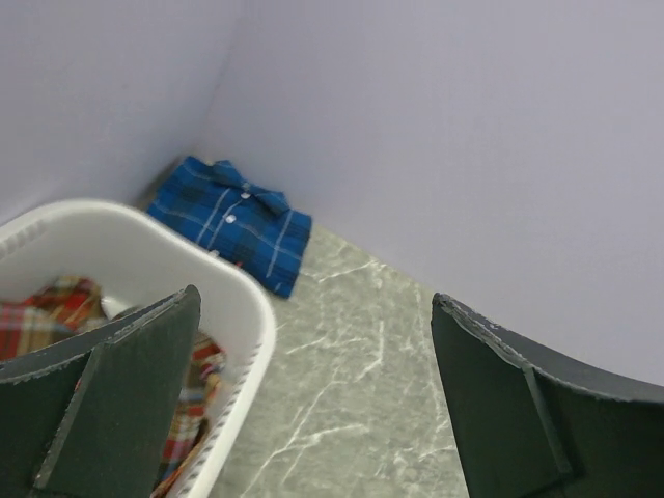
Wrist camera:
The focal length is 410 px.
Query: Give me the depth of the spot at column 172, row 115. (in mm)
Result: 640
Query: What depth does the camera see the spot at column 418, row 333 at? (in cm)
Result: 80.9
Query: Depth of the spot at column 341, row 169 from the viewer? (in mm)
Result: 807
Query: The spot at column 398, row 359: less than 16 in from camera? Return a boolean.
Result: False
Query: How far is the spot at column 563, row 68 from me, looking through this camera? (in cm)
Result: 62.4
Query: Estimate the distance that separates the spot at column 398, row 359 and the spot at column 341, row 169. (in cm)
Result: 37.9
